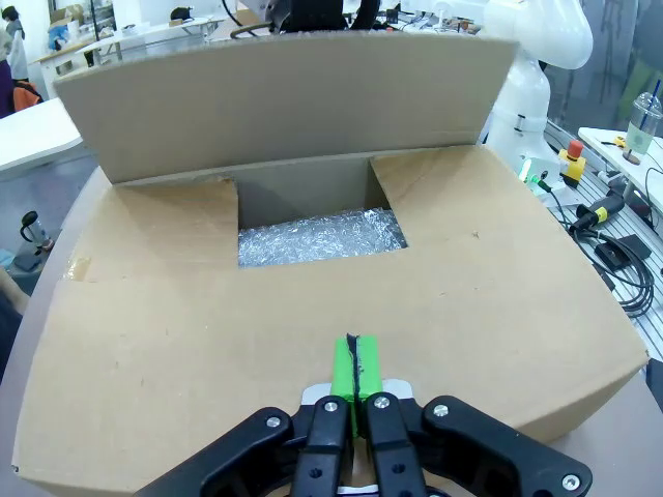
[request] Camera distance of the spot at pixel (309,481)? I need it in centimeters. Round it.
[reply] 8
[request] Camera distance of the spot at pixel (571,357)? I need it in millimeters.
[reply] 159
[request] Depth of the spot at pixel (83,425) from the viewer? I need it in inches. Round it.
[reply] 5
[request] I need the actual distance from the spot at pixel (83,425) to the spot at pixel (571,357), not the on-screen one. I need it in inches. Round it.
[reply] 10
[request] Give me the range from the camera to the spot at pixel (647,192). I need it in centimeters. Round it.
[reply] 64
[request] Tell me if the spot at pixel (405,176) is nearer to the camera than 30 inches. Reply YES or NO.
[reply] YES
